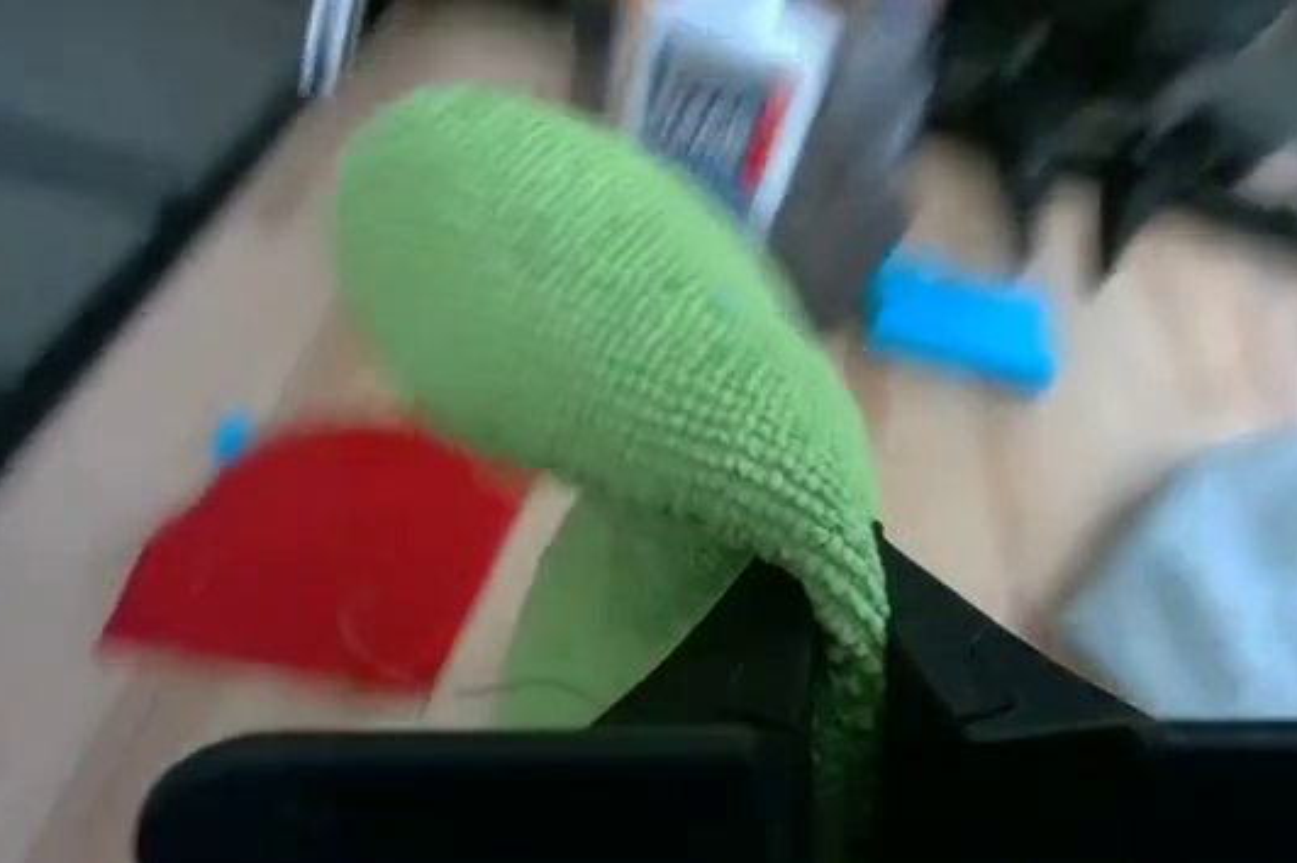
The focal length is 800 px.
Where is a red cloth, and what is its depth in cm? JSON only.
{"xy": [313, 574], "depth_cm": 26.5}
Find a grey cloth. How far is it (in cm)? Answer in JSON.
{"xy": [1261, 605], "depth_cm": 37.2}
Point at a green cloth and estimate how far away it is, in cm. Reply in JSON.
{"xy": [574, 305], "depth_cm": 9.3}
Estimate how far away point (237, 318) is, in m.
0.320
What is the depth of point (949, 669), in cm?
6.6
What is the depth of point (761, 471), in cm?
8.3
